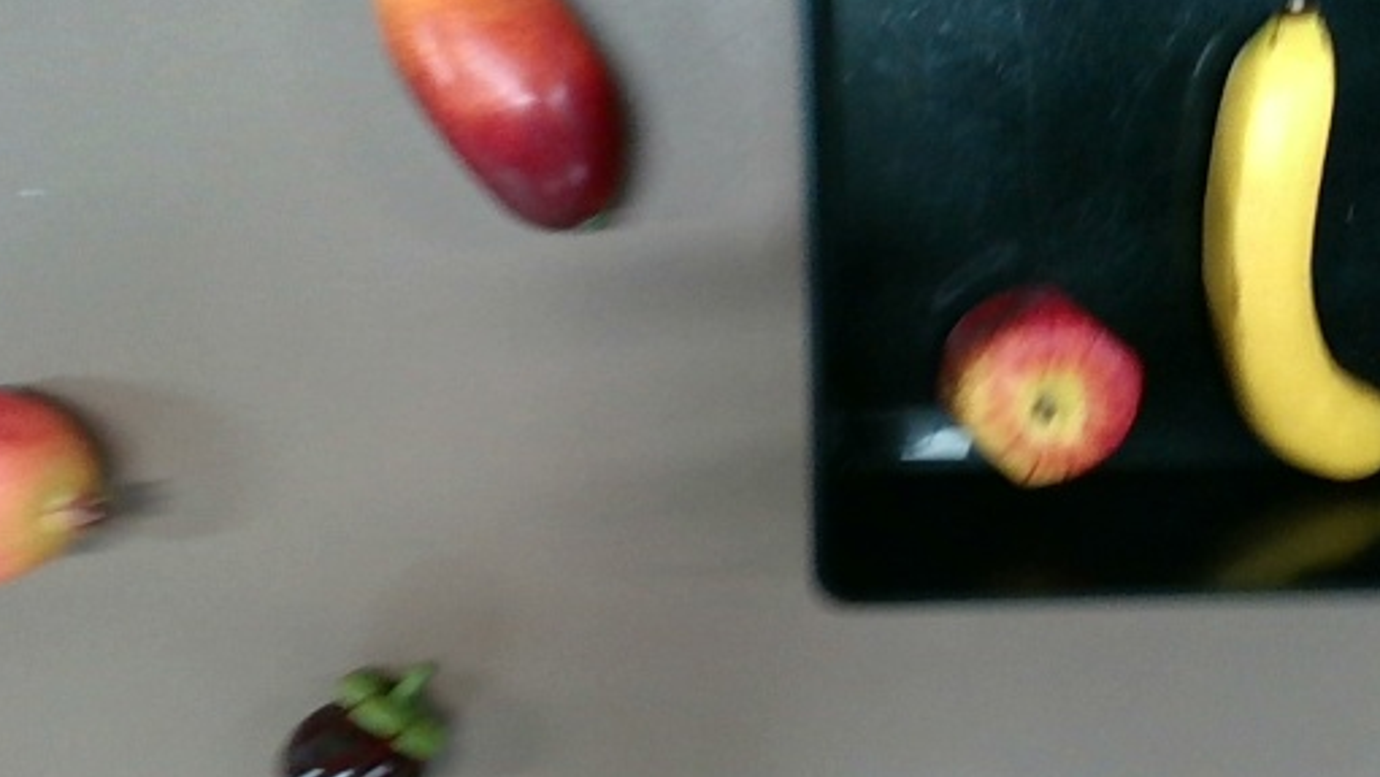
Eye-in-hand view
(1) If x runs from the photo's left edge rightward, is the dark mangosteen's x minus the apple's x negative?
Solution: Yes
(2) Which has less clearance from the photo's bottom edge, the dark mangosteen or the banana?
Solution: The dark mangosteen
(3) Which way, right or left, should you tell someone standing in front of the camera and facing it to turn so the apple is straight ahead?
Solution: Left
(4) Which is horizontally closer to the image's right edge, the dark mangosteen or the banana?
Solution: The banana
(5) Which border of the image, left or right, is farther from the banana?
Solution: Left
